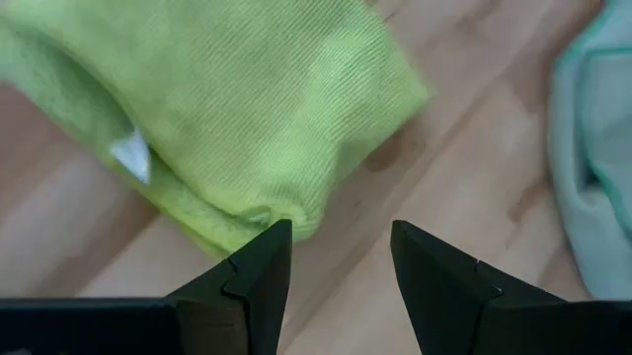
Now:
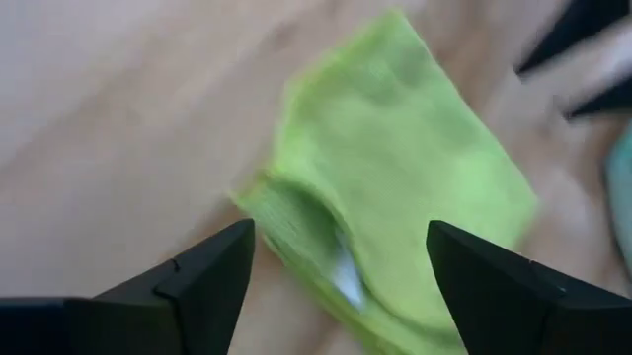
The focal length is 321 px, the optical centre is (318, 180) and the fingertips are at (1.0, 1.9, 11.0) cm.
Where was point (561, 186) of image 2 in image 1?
[487, 94]
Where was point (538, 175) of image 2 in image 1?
[455, 78]
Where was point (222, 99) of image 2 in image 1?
out of view
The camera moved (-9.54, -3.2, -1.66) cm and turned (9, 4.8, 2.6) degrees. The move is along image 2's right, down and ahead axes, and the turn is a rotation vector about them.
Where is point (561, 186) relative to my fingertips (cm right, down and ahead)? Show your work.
Same point in image 1: (487, 94)
Lens distortion: small
Corrected for the turn = (487, 94) rotated by (-9, -4.8, -2.6) degrees = (447, 142)
Shift in x = 447 − 561 = -114 px
Pixels from centre = 447 − 318 = 129 px
Depth = (focal length × move right − pixels from centre × move ahead) / shift = (321 × (-9.54) − 129 × (-1.66)) / (-114) = (-3062.34 − (-214.14)) / (-114) = -2848.2 / (-114) = 25.0 cm
Right of the camera ≈ 19.2 cm
Down from the camera ≈ 0.5 cm
From the fingertips = (right, down, depth) − fingertips = (19.2, 0.5, 25.0) − (1.0, 1.9, 11.0) = (18.2, -1.4, 14.0) cm
Between the fingers? no
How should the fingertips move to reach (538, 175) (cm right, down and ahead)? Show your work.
Same point in image 1: (455, 78)
Lens distortion: small
Corrected for the turn = (455, 78) rotated by (-9, -4.8, -2.6) degrees = (417, 128)
Shift in x = 417 − 538 = -121 px
Pixels from centre = 417 − 318 = 99 px
Depth = (focal length × move right − pixels from centre × move ahead) / shift = (321 × (-9.54) − 99 × (-1.66)) / (-121) = (-3062.34 − (-164.34)) / (-121) = -2898 / (-121) = 24.0 cm
Right of the camera ≈ 16.7 cm
Down from the camera ≈ -0.4 cm
From the fingertips = (right, down, depth) − fingertips = (16.7, -0.4, 24.0) − (1.0, 1.9, 11.0) = (15.7, -2.3, 13.0) cm
Between the fingers? no
